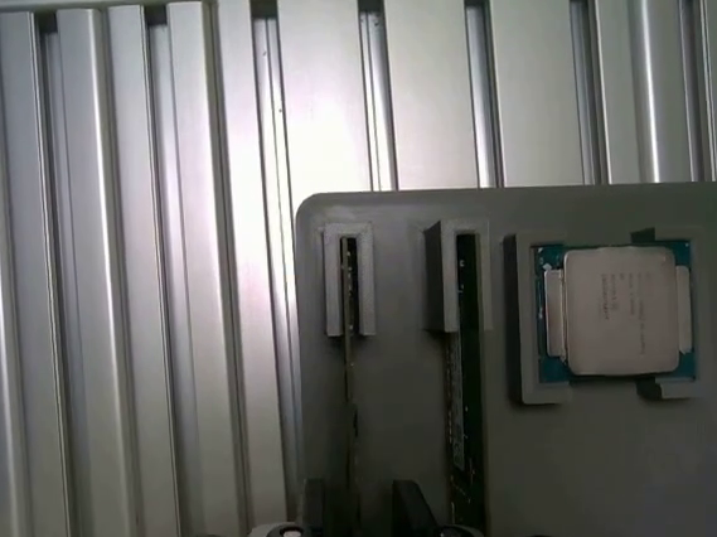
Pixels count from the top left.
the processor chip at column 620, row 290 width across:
3.9 cm
